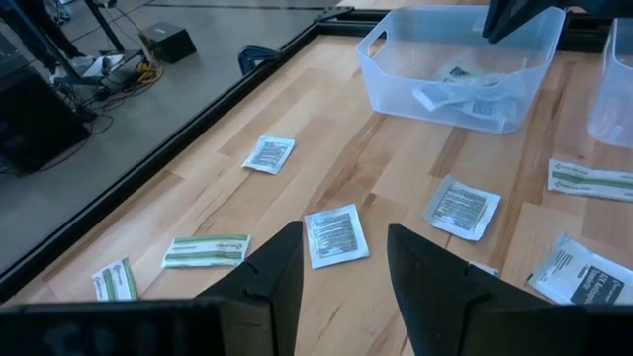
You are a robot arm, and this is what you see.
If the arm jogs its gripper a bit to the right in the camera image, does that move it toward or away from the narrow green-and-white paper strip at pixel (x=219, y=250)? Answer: Away from
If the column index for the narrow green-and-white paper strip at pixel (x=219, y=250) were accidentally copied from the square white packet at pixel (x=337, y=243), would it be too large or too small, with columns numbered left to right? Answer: Too large
